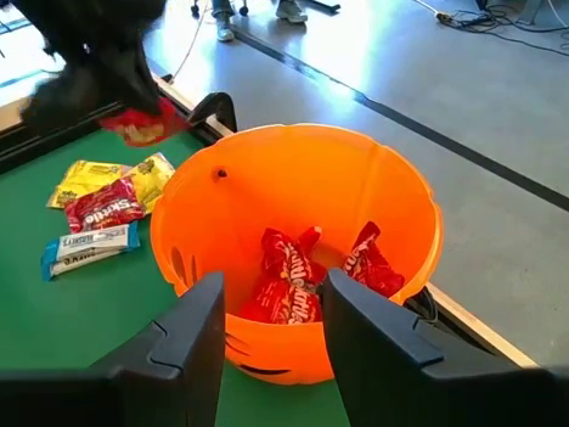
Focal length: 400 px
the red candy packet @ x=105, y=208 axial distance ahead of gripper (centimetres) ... 31.6
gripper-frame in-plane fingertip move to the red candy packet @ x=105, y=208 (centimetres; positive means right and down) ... (-16.1, 8.6)
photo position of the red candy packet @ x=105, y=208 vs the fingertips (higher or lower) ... higher
